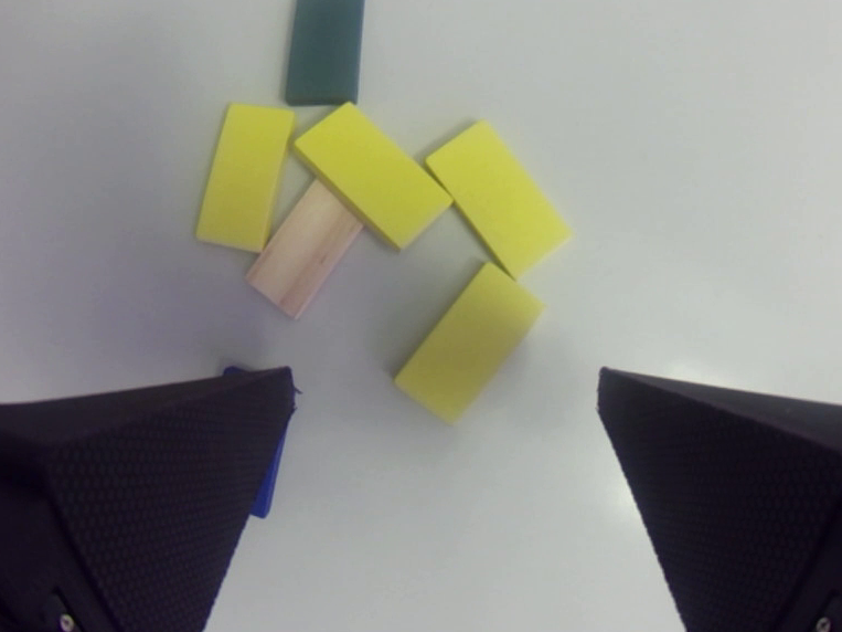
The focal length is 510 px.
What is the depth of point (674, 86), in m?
0.15
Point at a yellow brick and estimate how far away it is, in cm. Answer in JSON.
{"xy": [444, 377], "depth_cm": 13.3}
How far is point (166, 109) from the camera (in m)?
0.14
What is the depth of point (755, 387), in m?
0.14
